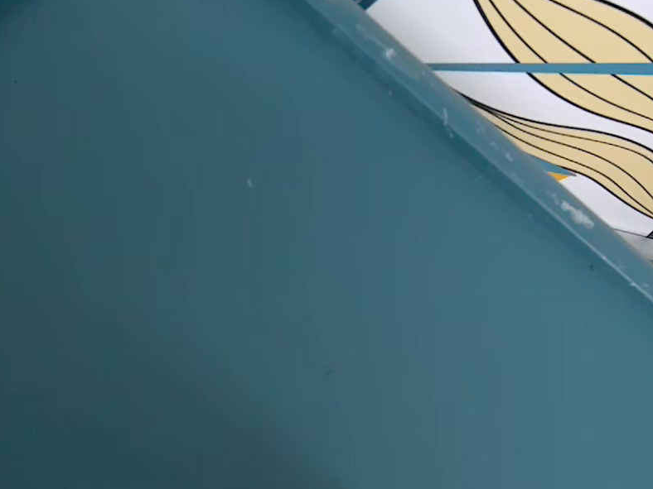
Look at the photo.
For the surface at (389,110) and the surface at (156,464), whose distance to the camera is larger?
surface at (389,110)
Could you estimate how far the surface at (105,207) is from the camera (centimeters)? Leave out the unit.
11.0
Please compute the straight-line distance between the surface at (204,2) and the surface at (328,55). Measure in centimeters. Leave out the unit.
2.9
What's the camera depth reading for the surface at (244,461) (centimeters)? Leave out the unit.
9.7
